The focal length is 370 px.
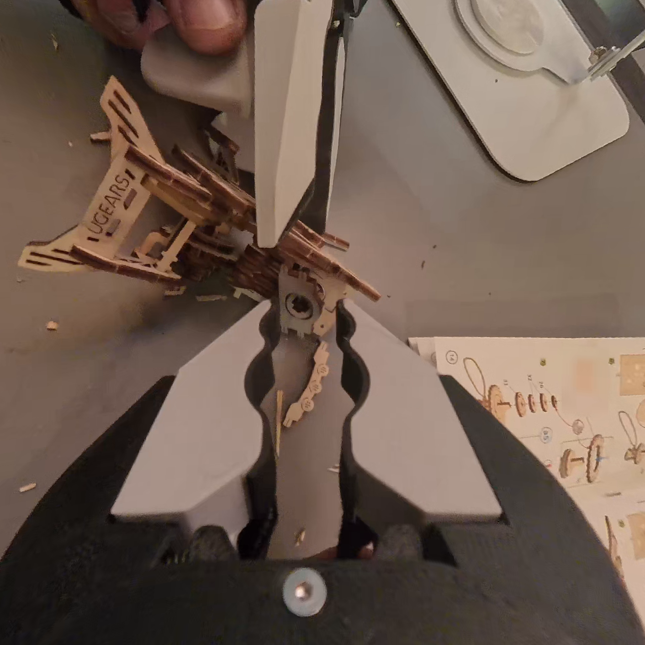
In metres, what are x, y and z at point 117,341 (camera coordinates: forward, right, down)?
(0.142, -0.081, 0.008)

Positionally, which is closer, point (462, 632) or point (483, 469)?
point (462, 632)

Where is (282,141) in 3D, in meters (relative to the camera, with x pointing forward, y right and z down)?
(0.107, -0.012, -0.051)

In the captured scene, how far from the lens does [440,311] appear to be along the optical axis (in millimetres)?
200

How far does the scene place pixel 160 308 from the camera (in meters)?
0.151

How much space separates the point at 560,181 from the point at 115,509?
31.3cm

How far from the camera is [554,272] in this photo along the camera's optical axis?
9.43 inches

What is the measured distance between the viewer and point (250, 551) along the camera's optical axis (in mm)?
137

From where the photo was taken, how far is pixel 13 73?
15.6cm

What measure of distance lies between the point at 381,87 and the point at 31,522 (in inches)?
10.21

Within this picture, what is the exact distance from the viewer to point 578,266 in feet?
0.816

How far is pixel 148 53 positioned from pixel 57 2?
10.4 centimetres

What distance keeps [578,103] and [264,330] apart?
12.59 inches

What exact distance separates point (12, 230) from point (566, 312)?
0.287 metres

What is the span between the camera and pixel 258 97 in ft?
0.347

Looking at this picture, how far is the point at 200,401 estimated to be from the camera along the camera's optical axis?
0.084 metres

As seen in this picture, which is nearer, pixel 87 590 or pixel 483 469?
pixel 87 590

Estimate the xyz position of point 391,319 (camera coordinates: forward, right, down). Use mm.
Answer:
(189, 34, 0)

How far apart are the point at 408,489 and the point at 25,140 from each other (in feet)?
0.634

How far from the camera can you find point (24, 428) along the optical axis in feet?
0.406
